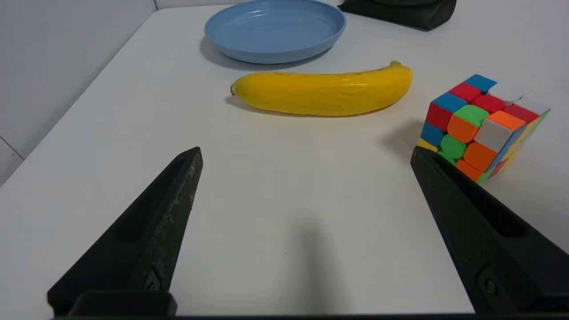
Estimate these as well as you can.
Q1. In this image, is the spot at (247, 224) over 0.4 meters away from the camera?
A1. No

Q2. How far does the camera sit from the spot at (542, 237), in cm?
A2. I'd estimate 7.5 centimeters.

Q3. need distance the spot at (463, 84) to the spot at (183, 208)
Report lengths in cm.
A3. ~22.1 centimeters

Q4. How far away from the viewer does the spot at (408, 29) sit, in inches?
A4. I'd estimate 17.1 inches.

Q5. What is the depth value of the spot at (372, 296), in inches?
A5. The depth is 6.6 inches.

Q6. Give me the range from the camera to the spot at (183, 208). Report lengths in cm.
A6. Estimated at 9.9 centimeters.

